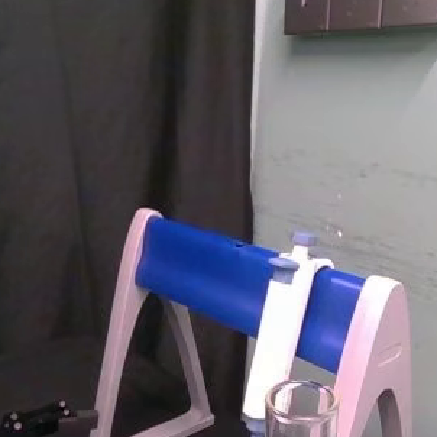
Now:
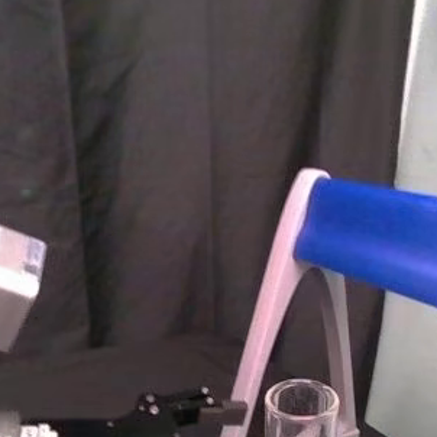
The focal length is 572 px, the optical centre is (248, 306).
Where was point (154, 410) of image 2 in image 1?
[17, 426]
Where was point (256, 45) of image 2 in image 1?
[109, 71]
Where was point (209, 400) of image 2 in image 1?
[65, 411]
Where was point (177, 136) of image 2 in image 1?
[40, 159]
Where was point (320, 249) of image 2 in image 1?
[153, 279]
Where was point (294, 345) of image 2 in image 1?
[172, 336]
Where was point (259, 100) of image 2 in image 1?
[117, 121]
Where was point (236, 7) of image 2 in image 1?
[86, 38]
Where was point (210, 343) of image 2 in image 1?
[90, 344]
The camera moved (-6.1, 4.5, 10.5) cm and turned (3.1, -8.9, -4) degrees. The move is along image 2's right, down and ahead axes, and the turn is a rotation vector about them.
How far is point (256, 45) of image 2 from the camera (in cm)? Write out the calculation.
Match in image 1: (109, 71)
Lens distortion: small
With the camera's turn undone = (109, 71) rotated by (-3.1, 8.9, 4) degrees = (217, 106)
Parallax in y = 106 - 45 = 61 px
Pixels from centre = 106 - 306 = -200 px
Depth = (focal length · move down - pixels from centre · move ahead) / parallax = (572 · 4.5 - (-200) · 10.5) / 61 = (2574 - (-2100)) / 61 = 4674 / 61 = 76.6 cm
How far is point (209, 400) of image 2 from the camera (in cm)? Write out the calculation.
Match in image 1: (65, 411)
Lens distortion: small
With the camera's turn undone = (65, 411) rotated by (-3.1, 8.9, 4) degrees = (150, 429)
Parallax in x = 150 - 209 = -59 px
Pixels from centre = 150 - 248 = -98 px
Depth = (focal length · move right - pixels from centre · move ahead) / parallax = (572 · (-6.1) - (-98) · 10.5) / (-59) = (-3489.2 - (-1029)) / (-59) = -2460.2 / (-59) = 41.7 cm
